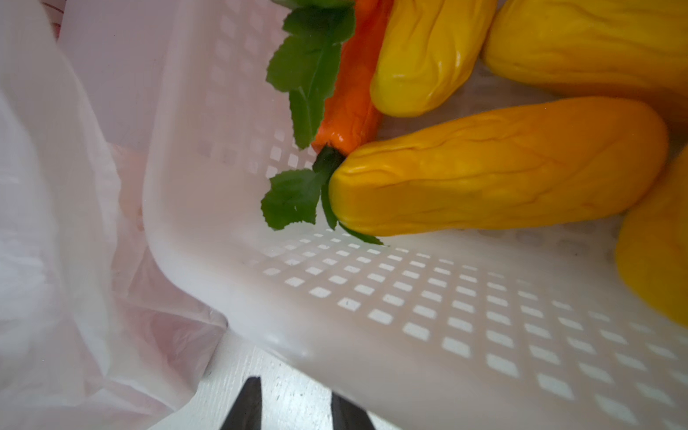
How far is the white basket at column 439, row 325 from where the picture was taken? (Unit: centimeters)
9.6 cm
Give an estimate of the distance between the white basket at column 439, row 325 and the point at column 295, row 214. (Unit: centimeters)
7.0 cm
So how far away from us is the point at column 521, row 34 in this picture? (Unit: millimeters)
127 mm
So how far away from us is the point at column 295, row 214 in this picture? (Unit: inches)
5.1 in
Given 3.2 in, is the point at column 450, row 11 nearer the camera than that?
No
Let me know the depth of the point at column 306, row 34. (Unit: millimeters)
120 mm
